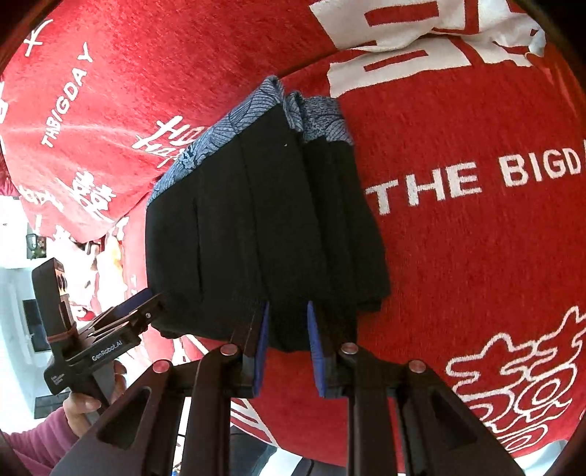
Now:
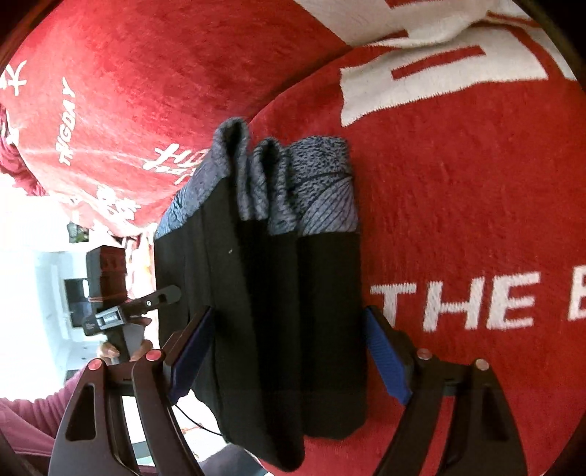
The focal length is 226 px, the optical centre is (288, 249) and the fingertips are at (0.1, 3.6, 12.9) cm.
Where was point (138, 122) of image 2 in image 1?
[153, 91]
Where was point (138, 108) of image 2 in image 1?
[161, 76]
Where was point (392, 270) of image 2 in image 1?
[379, 176]
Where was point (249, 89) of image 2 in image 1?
[262, 71]
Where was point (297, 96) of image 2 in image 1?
[298, 79]
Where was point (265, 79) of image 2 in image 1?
[276, 65]
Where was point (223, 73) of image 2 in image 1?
[249, 55]
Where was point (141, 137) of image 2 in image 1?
[149, 107]
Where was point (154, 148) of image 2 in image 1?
[157, 120]
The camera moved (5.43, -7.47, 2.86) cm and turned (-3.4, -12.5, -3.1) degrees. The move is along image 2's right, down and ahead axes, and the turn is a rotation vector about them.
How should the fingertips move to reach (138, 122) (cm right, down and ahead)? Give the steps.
In image 1: (153, 91)
Lens distortion: noticeable, but triangulation still works here
Without the rotation = (153, 91) rotated by (3.4, 12.5, 3.1) degrees = (217, 81)
Parallax in x = 217 - 138 = 79 px
Pixels from centre = 217 - 288 = -71 px
Depth = (focal length * move right - pixels from centre * move ahead) / parallax = (226 * 5.43 - (-71) * 2.86) / 79 = (1227.18 - (-203.06)) / 79 = 1430.24 / 79 = 18.1 cm
Right of the camera: about -16.8 cm
Down from the camera: about -14.2 cm
Offset = (right, down, depth) - fingertips = (-16.8, -14.2, 18.1) - (0.1, 3.6, 12.9) = (-16.9, -17.8, 5.2) cm
Between the fingers? no
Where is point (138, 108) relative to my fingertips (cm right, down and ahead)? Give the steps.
In image 1: (161, 76)
Lens distortion: noticeable, but triangulation still works here
Without the rotation = (161, 76) rotated by (3.4, 12.5, 3.1) degrees = (224, 65)
Parallax in x = 224 - 138 = 86 px
Pixels from centre = 224 - 288 = -64 px
Depth = (focal length * move right - pixels from centre * move ahead) / parallax = (226 * 5.43 - (-64) * 2.86) / 86 = (1227.18 - (-183.04)) / 86 = 1410.22 / 86 = 16.4 cm
Right of the camera: about -15.9 cm
Down from the camera: about -14.9 cm
Offset = (right, down, depth) - fingertips = (-15.9, -14.9, 16.4) - (0.1, 3.6, 12.9) = (-16.0, -18.5, 3.5) cm
Between the fingers? no
